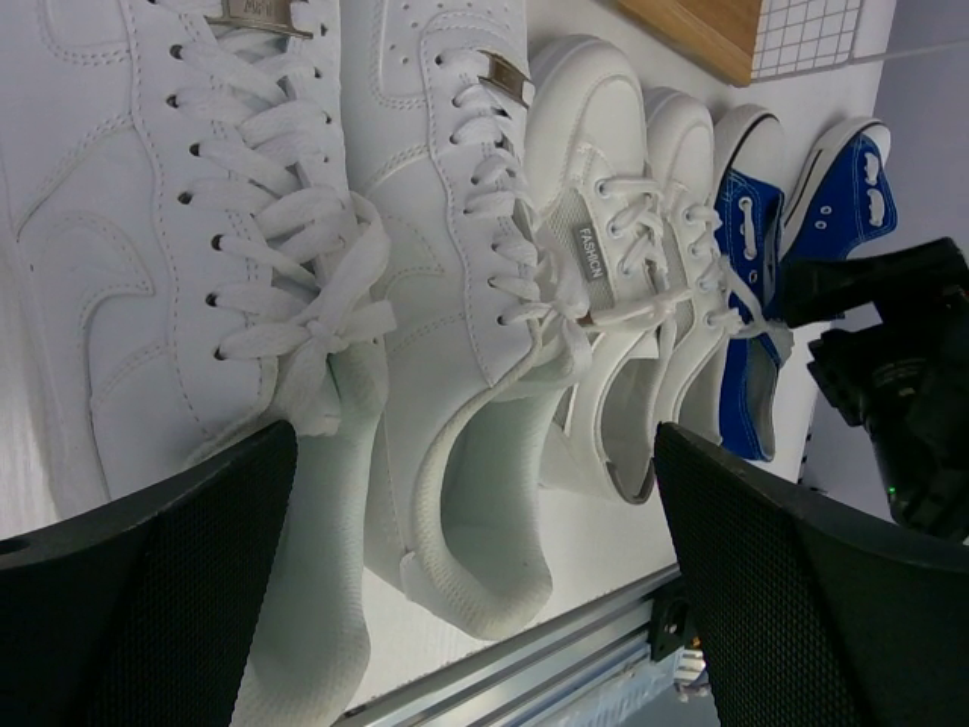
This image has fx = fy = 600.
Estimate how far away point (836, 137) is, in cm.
54.7
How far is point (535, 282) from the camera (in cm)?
19.2
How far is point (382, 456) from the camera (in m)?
0.196
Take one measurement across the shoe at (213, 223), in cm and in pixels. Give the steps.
Real size ≈ 9.4 cm
Opposite edges: (10, 264), (352, 196)
Size in the image = √((352 − 10)² + (264 − 196)²) = 349 px
